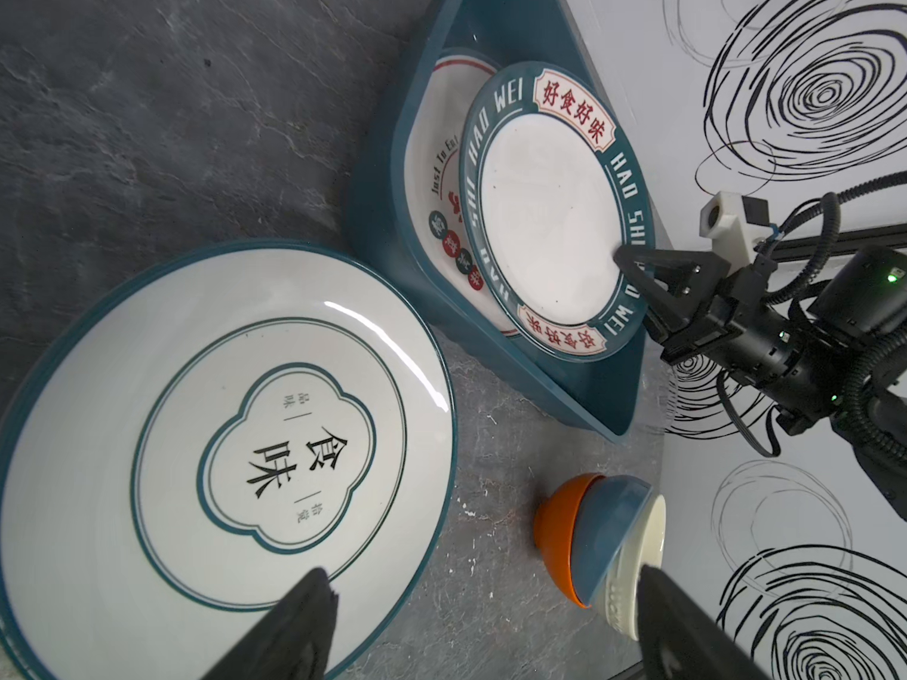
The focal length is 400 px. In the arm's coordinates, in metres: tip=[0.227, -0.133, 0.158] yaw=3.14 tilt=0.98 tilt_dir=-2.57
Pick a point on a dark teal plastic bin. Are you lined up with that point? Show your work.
Dark teal plastic bin: at (509, 25)
Going straight down, the gripper lands at: (243, 479)
Error right in the image: about 0.179 m
Error up in the image: about 0.289 m
Image right, in the arm's axes = (cos(yaw), sin(yaw)) = (cos(3.14), sin(3.14)) = (-1.000, 0.002)
Image up, in the arm's axes = (-sin(yaw), cos(yaw)) = (-0.002, -1.000)
Move = error right * image right + error up * image up = 0.179 * (-1.000, 0.002) + 0.289 * (-0.002, -1.000) = (-0.180, -0.289) m
Goal = tip + move = (0.227, -0.133) + (-0.180, -0.289) = (0.047, -0.422) m
Distance to move = sqrt((-0.180)^2 + (-0.289)^2) = 0.340 m
Lined up (within 0.02 m)? 0.340 >= 0.02, so no
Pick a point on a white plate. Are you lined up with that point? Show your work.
White plate: at (226, 440)
Going straight down, the gripper lands at: (243, 479)
Error right in the image: about -0.007 m
Error up in the image: about 0.017 m
Image right, in the arm's axes = (cos(yaw), sin(yaw)) = (cos(3.14), sin(3.14)) = (-1.000, 0.002)
Image up, in the arm's axes = (-sin(yaw), cos(yaw)) = (-0.002, -1.000)
Move = error right * image right + error up * image up = -0.007 * (-1.000, 0.002) + 0.017 * (-0.002, -1.000) = (0.007, -0.017) m
Goal = tip + move = (0.227, -0.133) + (0.007, -0.017) = (0.234, -0.150) m
Distance to move = sqrt(0.007^2 + (-0.017)^2) = 0.018 m
Lined up (within 0.02 m)? 0.018 < 0.02, so yes
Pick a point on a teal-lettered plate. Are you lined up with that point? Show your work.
Teal-lettered plate: at (556, 202)
Going straight down, the gripper lands at: (243, 479)
Error right in the image: about 0.201 m
Error up in the image: about 0.161 m
Image right, in the arm's axes = (cos(yaw), sin(yaw)) = (cos(3.14), sin(3.14)) = (-1.000, 0.002)
Image up, in the arm's axes = (-sin(yaw), cos(yaw)) = (-0.002, -1.000)
Move = error right * image right + error up * image up = 0.201 * (-1.000, 0.002) + 0.161 * (-0.002, -1.000) = (-0.201, -0.161) m
Goal = tip + move = (0.227, -0.133) + (-0.201, -0.161) = (0.026, -0.294) m
Distance to move = sqrt((-0.201)^2 + (-0.161)^2) = 0.258 m
Lined up (within 0.02 m)? 0.258 >= 0.02, so no
